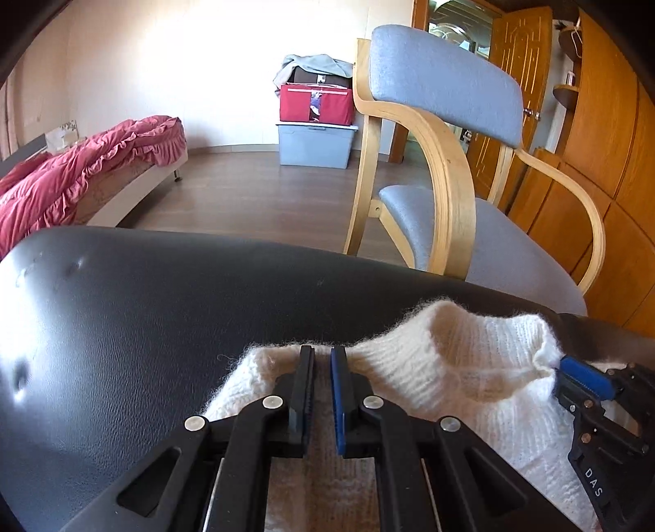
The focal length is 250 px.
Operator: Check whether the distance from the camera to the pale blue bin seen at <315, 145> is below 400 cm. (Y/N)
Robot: Y
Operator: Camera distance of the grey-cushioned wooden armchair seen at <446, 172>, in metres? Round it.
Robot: 0.20 m
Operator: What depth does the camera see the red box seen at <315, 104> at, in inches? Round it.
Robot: 55 in
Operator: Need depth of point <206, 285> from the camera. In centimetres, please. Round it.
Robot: 17 cm
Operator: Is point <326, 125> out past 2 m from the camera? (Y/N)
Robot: N
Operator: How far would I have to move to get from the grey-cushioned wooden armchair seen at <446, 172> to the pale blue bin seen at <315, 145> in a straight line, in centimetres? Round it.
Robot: 172 cm
